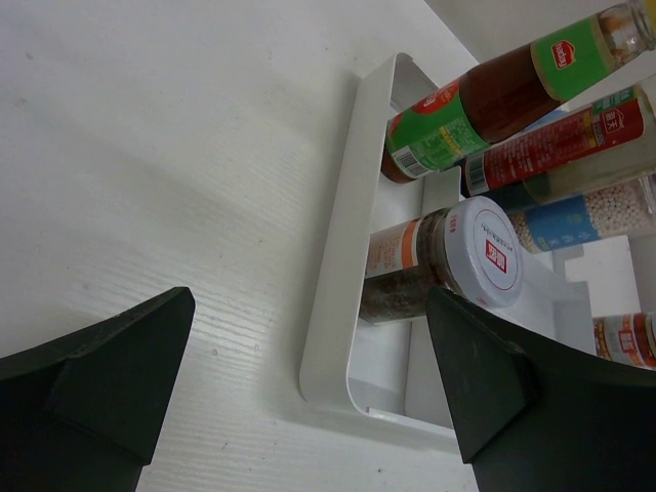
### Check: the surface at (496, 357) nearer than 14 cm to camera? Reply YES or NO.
YES

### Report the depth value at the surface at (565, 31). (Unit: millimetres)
about 222 mm

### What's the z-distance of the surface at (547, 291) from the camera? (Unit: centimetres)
about 45.7 cm

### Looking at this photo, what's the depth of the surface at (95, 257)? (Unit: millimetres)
about 180 mm

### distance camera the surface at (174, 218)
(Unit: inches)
about 8.2 in

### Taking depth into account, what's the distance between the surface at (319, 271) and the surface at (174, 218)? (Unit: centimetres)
about 9.6 cm

